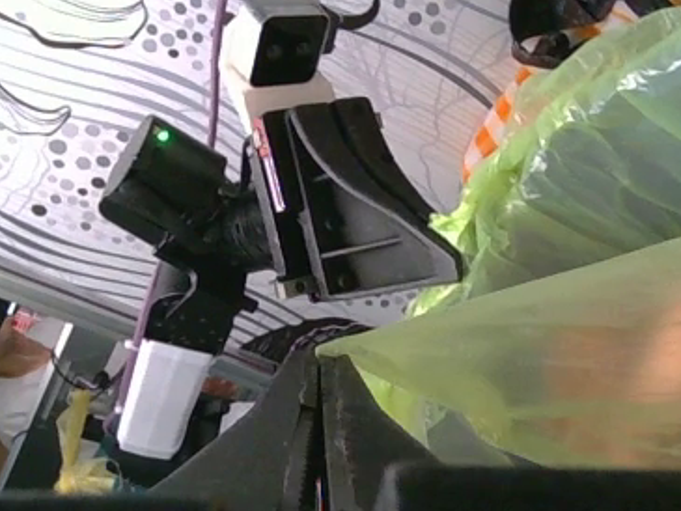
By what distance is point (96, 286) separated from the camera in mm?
882

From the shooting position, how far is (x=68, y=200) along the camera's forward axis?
0.821m

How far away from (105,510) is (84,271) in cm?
88.8

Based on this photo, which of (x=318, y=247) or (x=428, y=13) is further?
(x=428, y=13)

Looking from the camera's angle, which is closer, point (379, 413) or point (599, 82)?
point (379, 413)

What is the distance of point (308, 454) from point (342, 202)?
0.804 ft

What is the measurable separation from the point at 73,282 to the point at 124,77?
0.266 m

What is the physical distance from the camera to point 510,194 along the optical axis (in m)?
0.319

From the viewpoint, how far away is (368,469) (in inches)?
3.27

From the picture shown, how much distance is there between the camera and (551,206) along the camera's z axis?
0.309m

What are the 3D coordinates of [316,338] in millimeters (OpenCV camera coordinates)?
(-33, 110, 960)

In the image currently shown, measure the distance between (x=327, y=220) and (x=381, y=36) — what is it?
0.508 meters

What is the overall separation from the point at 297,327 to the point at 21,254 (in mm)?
351

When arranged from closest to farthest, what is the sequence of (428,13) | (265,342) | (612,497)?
1. (612,497)
2. (428,13)
3. (265,342)

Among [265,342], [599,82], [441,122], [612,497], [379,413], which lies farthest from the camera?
[265,342]

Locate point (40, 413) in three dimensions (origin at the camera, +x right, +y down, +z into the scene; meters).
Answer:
(-0.443, 0.232, 1.045)

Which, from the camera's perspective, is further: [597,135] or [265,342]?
[265,342]

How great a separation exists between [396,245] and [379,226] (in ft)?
0.037

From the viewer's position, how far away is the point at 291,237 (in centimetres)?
34.5

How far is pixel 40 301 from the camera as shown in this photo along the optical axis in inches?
33.94

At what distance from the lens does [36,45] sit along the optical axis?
28.84 inches

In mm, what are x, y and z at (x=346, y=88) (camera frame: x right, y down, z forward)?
(5, -185, 812)

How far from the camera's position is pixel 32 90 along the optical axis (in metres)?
0.753
